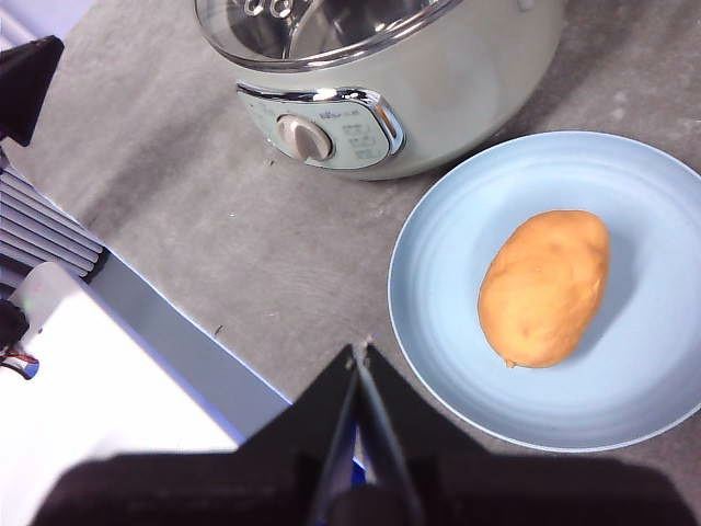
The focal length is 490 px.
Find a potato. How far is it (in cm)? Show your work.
Location: (541, 293)
Edge pixels: (506, 363), (582, 210)
Span in the image = sqrt((582 - 506)^2 + (363 - 210)^2) = 171 px
Actual span: about 9.4 cm
Distance from the camera = focal length * actual span / span in the image = 490 * 9.4 / 171 = 26.9 cm
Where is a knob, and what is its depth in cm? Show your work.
Location: (305, 139)
Edge pixels: (277, 126), (330, 153)
Span in the image = sqrt((330 - 277)^2 + (153 - 126)^2) = 59 px
Actual span: about 3.9 cm
Distance from the camera = focal length * actual span / span in the image = 490 * 3.9 / 59 = 32.4 cm
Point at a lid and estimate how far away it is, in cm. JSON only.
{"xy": [266, 35], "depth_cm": 36.2}
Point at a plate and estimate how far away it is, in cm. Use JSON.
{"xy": [629, 384], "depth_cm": 27.3}
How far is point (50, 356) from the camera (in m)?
0.463
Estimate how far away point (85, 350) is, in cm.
45.1
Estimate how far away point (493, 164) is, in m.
0.345
